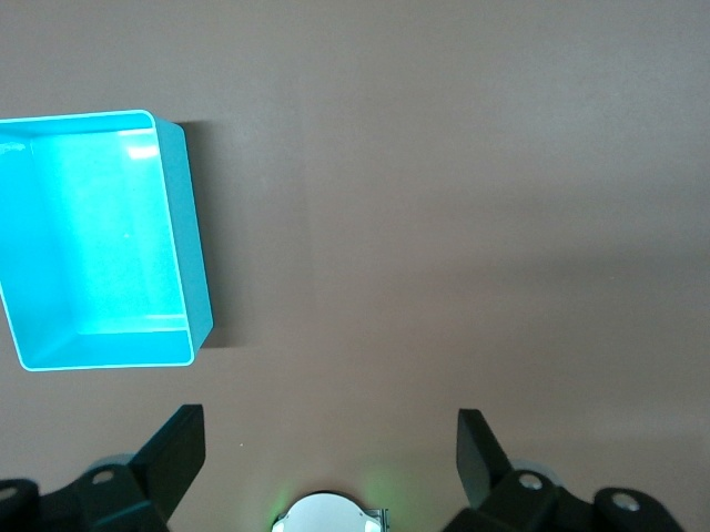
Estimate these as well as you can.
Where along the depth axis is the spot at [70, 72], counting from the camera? 57.1 centimetres
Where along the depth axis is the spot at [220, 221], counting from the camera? 61.7 centimetres
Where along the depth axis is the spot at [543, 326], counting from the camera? 64.2 centimetres
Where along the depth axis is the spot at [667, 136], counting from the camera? 56.8 centimetres
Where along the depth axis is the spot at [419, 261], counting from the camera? 62.2 centimetres
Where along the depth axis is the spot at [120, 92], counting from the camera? 57.5 centimetres
